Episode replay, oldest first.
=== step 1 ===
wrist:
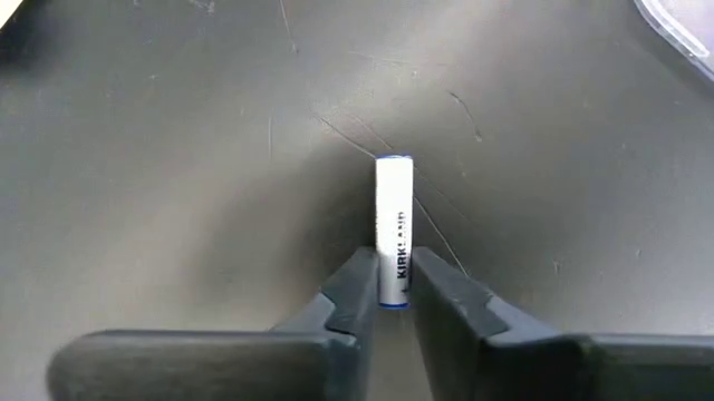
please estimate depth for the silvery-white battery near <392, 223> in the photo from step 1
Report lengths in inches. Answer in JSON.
{"value_in": 3.9}
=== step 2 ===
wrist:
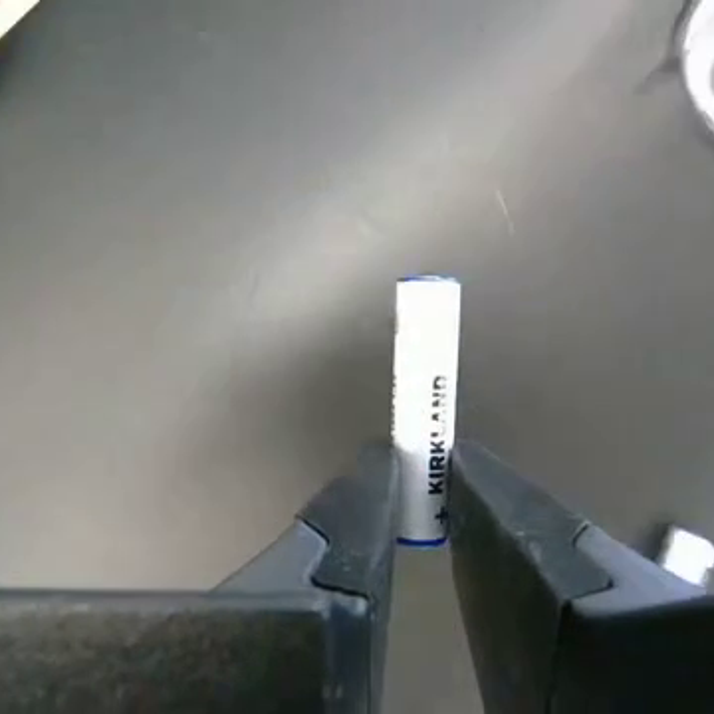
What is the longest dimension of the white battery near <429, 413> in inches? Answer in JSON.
{"value_in": 1.6}
